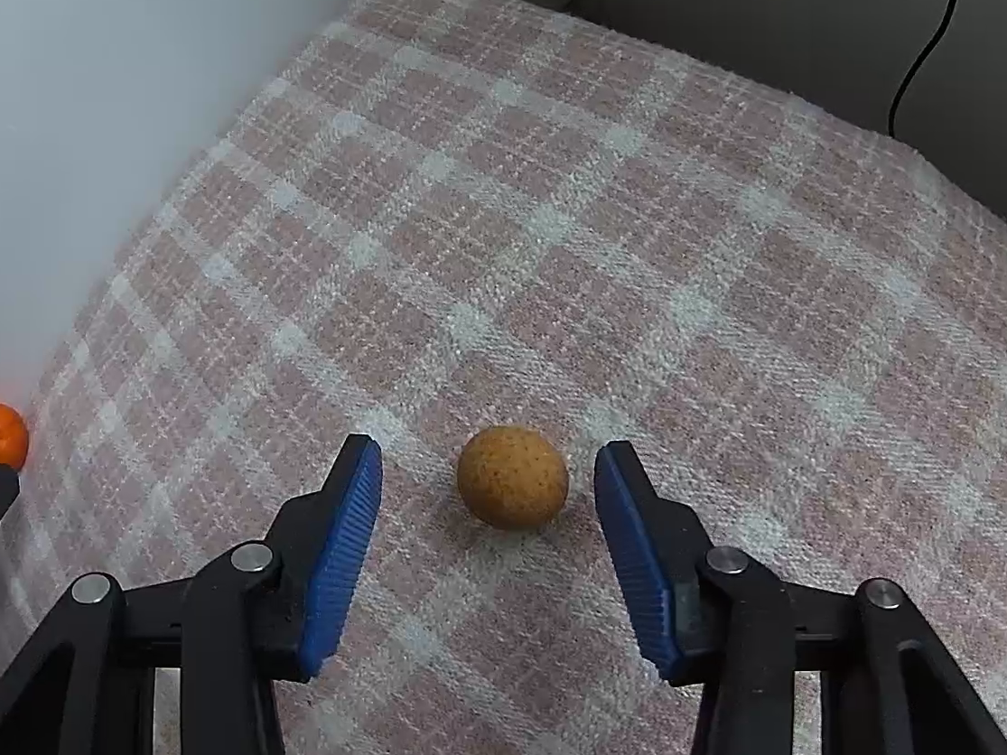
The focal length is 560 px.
<question>Would you mind estimating how wide the small brown speckled fruit is?</question>
<answer>0.026 meters</answer>
<question>For this image, determine the depth of the small brown speckled fruit.</question>
<answer>0.121 meters</answer>
